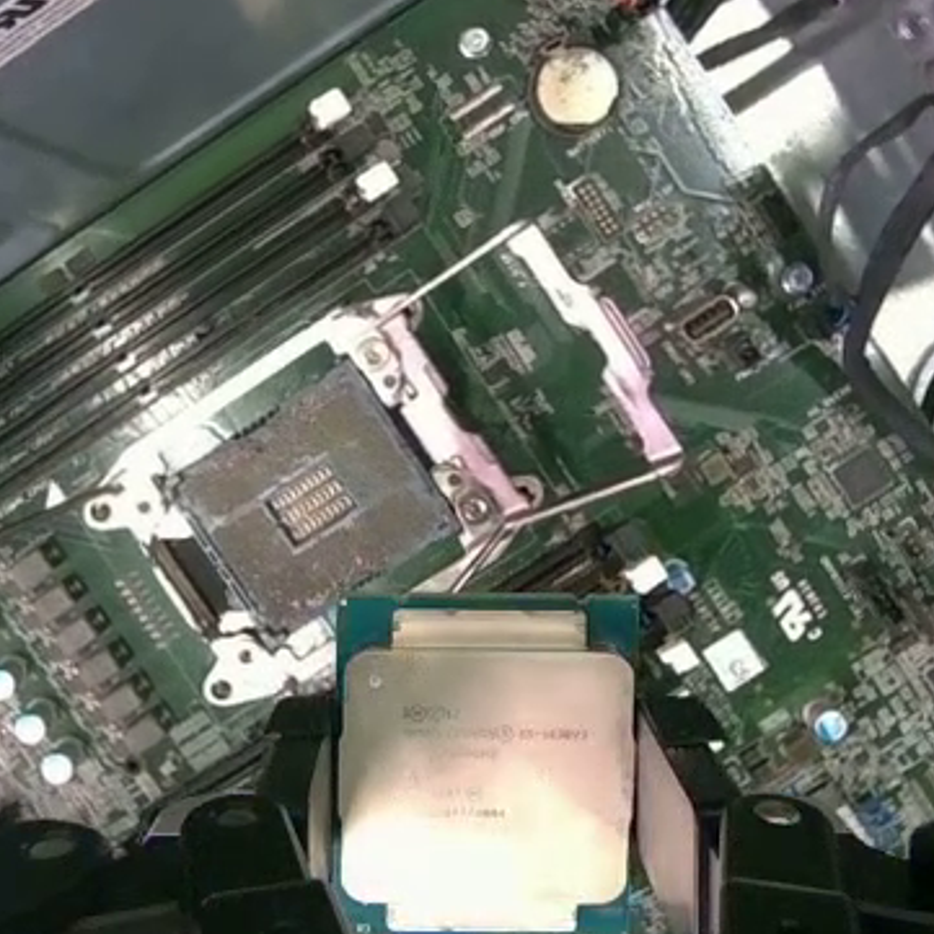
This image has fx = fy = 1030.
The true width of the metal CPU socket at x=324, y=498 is 0.06 m.
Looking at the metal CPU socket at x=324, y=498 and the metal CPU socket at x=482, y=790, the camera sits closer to the metal CPU socket at x=482, y=790.
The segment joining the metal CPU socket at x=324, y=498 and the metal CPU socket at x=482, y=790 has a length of 0.13 m.
